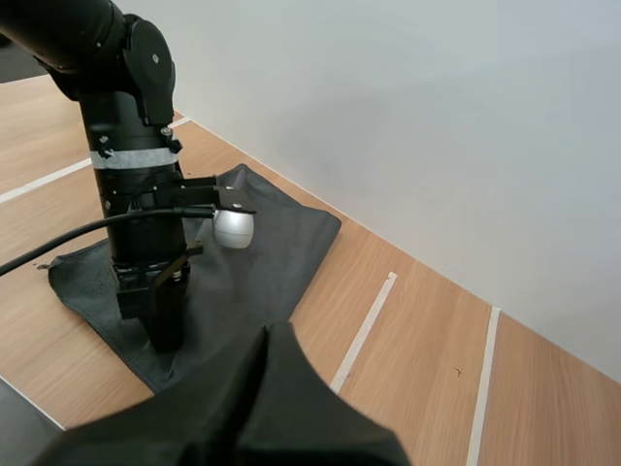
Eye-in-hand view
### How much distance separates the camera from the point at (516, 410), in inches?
18.2 in from the camera.

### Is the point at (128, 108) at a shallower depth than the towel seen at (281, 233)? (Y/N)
Y

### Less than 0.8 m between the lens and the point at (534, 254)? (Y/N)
Y

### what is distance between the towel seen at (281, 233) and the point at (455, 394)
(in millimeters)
It's about 306 mm.

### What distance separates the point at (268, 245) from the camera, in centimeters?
Roughly 51.7 cm from the viewpoint.

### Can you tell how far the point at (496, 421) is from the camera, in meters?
0.442 m from the camera.

